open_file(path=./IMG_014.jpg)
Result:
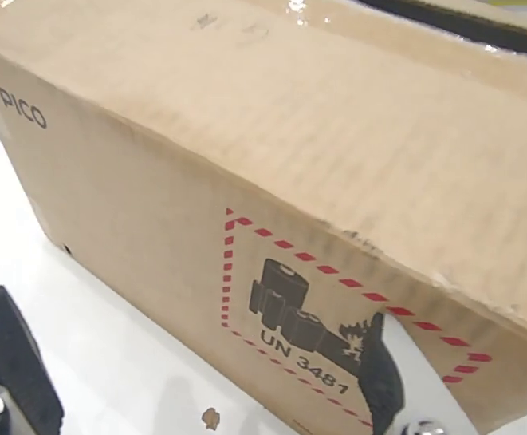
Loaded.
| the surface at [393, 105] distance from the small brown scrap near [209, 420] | 8 inches |
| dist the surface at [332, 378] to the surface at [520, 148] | 4 inches |
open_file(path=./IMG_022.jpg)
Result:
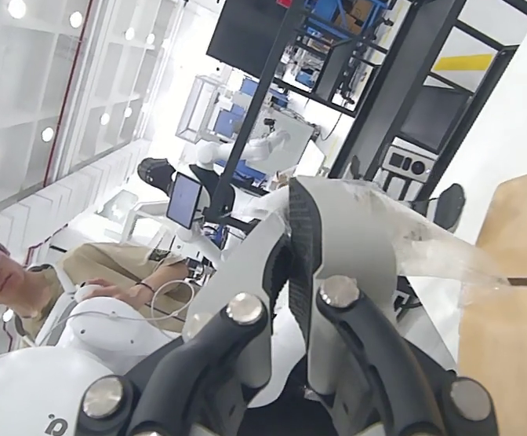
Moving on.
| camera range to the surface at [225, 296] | 4 inches |
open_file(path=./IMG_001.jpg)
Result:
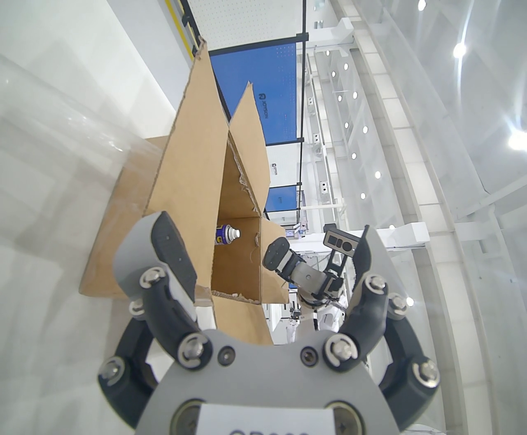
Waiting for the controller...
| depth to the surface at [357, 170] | 298 inches |
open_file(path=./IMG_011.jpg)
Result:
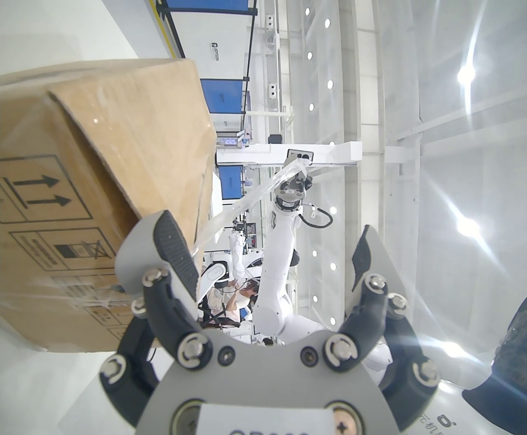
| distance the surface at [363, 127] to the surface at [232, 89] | 117 inches |
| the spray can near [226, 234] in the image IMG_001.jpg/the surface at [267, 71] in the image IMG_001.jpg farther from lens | the surface at [267, 71] in the image IMG_001.jpg |
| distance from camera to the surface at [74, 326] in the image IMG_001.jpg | 8 inches |
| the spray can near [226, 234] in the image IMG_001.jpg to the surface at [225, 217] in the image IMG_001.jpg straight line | 5 inches |
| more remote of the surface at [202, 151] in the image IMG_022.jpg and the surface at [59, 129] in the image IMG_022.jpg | the surface at [59, 129] in the image IMG_022.jpg |
